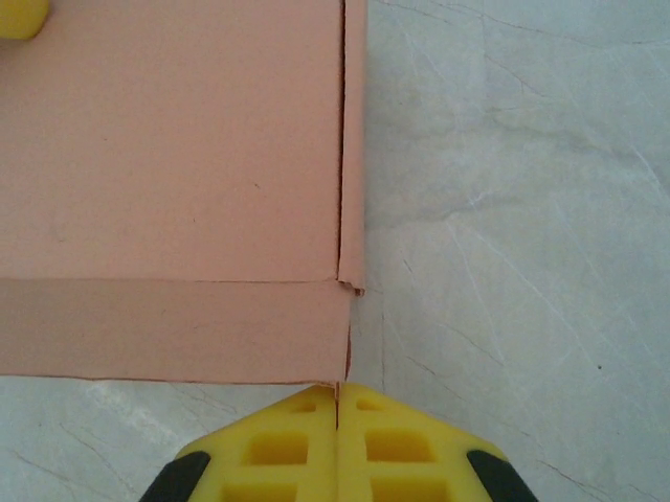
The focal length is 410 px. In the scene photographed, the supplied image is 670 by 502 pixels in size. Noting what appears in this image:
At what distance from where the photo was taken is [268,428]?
71mm

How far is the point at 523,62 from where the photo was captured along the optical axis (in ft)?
0.511

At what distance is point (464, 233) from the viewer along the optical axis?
0.149 meters

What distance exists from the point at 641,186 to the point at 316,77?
0.392 ft

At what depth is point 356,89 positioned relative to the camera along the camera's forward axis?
0.129 meters

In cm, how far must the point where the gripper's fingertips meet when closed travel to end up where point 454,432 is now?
3.1

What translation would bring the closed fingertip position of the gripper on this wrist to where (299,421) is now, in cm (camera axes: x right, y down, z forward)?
(-0.7, -0.5, -2.0)

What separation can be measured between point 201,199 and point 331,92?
5.1 cm

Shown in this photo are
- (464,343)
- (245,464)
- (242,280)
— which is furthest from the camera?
(464,343)

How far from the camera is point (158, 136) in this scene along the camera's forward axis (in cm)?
12.6

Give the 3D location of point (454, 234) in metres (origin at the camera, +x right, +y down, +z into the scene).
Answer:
(0.045, -0.006, 0.150)

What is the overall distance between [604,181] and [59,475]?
0.754 feet

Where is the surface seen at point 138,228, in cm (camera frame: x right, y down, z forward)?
(-5.8, -0.7, 12.5)

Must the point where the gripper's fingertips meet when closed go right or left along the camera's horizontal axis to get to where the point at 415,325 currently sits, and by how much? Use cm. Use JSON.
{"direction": "right", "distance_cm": 2.9}

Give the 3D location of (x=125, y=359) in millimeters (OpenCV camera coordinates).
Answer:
(-50, 26, 99)

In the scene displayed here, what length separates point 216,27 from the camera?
0.418 feet

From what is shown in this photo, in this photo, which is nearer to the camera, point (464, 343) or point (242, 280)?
point (242, 280)

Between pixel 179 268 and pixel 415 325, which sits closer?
pixel 179 268

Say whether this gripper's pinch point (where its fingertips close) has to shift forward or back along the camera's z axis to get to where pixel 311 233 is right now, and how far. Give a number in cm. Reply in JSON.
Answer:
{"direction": "forward", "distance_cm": 2.6}

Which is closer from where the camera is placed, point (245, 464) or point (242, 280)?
point (245, 464)

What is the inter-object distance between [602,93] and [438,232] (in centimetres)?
8.0

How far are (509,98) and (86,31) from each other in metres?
0.149

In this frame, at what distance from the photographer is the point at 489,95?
0.510ft

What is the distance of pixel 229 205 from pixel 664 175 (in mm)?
149

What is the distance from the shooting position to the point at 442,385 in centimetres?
14.3

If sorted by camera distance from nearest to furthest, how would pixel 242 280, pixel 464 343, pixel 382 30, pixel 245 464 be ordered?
1. pixel 245 464
2. pixel 242 280
3. pixel 464 343
4. pixel 382 30

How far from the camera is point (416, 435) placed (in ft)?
0.230
